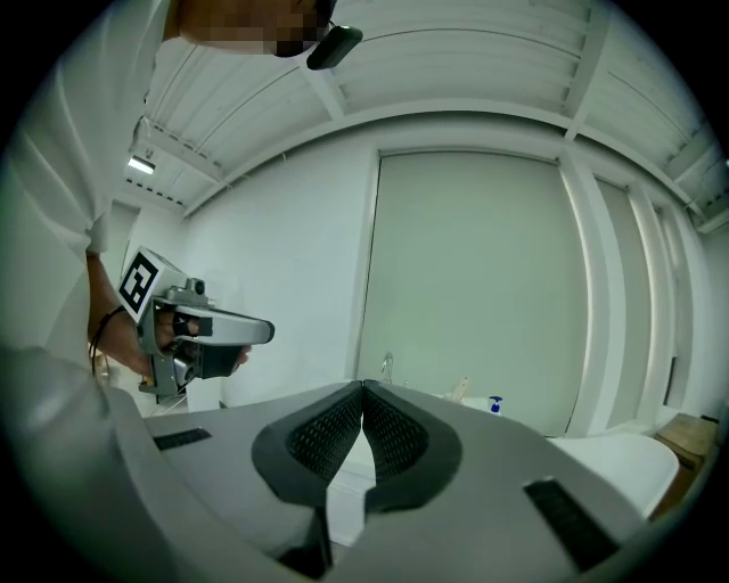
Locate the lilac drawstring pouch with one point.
no lilac drawstring pouch in this image
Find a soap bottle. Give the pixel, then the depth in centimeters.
(493,404), 48.2cm
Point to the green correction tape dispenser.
not in the image
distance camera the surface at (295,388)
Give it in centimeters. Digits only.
99.3
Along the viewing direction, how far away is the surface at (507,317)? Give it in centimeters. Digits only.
83.3
